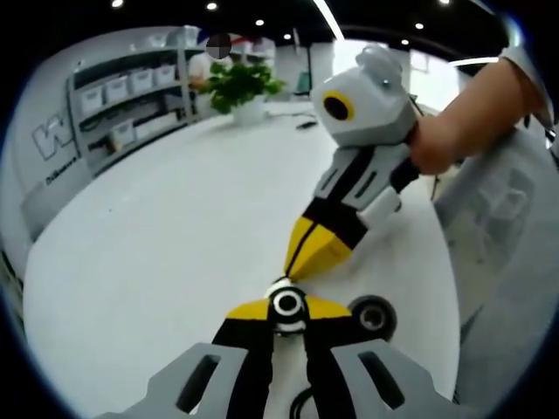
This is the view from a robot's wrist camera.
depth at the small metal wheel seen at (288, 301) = 5 inches
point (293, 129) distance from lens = 23 inches
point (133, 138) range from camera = 60 inches
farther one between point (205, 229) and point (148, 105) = point (148, 105)
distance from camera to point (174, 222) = 9 inches
